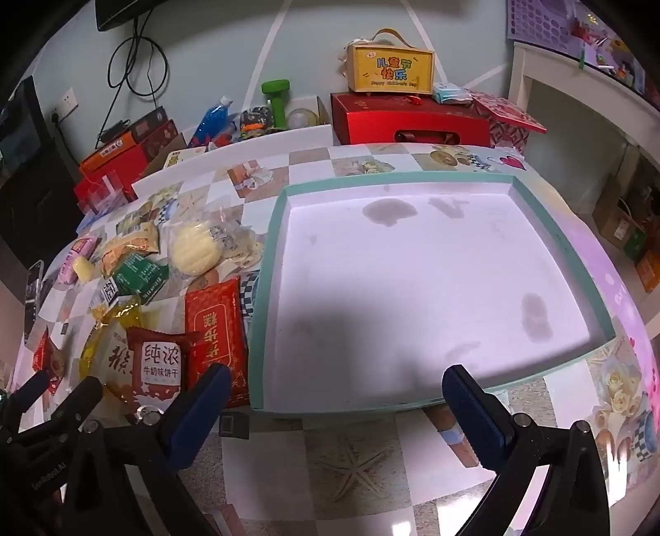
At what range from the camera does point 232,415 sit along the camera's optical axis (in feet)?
0.512

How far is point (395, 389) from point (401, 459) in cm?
4.8

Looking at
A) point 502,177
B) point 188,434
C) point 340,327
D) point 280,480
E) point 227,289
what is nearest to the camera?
point 188,434

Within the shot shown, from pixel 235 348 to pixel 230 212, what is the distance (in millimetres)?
194

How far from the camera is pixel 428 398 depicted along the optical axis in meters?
0.149

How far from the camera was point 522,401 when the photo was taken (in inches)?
5.22

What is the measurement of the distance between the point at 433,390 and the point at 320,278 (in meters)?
0.127

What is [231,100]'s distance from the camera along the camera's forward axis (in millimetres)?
450

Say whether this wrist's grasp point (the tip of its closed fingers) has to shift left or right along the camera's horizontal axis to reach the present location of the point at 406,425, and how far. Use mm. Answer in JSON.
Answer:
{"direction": "right", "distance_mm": 46}

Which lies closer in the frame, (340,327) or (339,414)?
(339,414)

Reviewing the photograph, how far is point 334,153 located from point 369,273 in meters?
0.236

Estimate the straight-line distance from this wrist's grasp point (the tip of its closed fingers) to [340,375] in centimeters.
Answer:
4.3

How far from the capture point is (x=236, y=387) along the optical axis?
0.158 m

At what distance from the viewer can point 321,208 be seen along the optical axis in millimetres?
270

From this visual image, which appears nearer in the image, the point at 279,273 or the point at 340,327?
the point at 340,327

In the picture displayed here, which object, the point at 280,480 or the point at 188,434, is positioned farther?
the point at 280,480

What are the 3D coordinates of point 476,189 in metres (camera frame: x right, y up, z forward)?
(0.174, 0.124, 0.257)

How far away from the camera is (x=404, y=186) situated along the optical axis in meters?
0.260

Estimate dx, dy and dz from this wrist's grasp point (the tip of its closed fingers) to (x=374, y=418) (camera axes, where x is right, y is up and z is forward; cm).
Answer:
(2.5, -4.6, 2.0)

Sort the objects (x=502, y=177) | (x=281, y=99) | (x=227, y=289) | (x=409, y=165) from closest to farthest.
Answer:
(x=227, y=289)
(x=502, y=177)
(x=409, y=165)
(x=281, y=99)

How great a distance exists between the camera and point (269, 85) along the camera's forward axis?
0.450 metres

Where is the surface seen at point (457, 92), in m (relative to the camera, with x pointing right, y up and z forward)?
(0.296, 0.474, 0.411)

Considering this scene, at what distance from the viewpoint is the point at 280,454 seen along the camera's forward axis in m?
0.139

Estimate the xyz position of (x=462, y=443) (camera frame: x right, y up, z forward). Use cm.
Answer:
(8.4, -10.0, 12.8)

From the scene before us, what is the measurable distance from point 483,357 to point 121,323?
29.2cm

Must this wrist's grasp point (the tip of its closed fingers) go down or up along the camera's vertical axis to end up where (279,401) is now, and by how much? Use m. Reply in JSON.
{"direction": "down", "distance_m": 0.039}

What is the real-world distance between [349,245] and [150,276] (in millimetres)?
208
